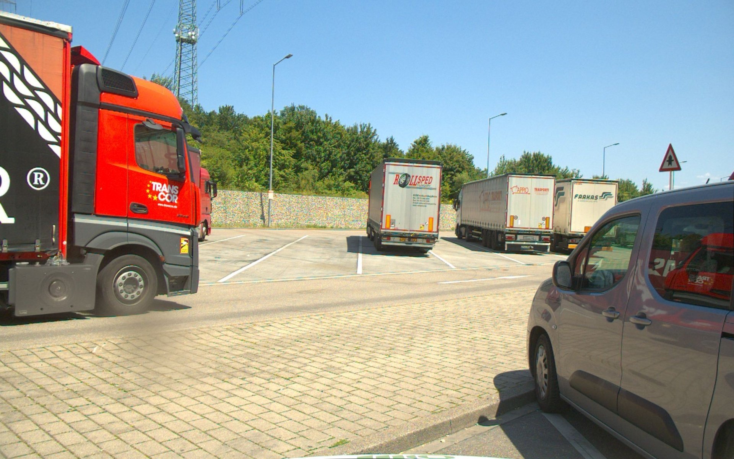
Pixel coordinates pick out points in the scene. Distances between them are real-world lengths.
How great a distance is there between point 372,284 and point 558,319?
429 inches

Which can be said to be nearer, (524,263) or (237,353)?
(237,353)

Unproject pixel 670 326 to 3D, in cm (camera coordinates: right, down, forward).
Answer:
(160, 52, 332)

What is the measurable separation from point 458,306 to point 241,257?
1336 cm

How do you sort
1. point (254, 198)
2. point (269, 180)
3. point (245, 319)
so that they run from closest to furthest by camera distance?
point (245, 319) < point (254, 198) < point (269, 180)

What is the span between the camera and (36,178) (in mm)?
8460

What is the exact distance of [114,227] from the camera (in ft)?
30.6

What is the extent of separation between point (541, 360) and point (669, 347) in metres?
2.37

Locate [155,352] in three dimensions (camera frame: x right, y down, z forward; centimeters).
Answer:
(-231, 128, 654)

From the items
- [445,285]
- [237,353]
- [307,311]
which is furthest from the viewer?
[445,285]

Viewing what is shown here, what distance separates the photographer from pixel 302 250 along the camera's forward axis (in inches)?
1062

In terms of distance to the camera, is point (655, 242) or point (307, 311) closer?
point (655, 242)

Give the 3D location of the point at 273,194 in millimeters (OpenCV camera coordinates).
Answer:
(-7696, -2285, 47878)

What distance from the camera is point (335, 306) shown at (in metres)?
11.0

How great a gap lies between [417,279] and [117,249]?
29.9ft

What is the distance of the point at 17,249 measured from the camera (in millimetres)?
8222

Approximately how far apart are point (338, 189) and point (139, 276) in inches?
1910

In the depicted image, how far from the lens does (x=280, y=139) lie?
180 feet

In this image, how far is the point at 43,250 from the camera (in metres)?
9.25

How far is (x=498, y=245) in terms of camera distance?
113 feet

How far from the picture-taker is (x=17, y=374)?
545 centimetres

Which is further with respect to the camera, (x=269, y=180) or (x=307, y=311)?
(x=269, y=180)

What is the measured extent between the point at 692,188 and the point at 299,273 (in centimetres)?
1527
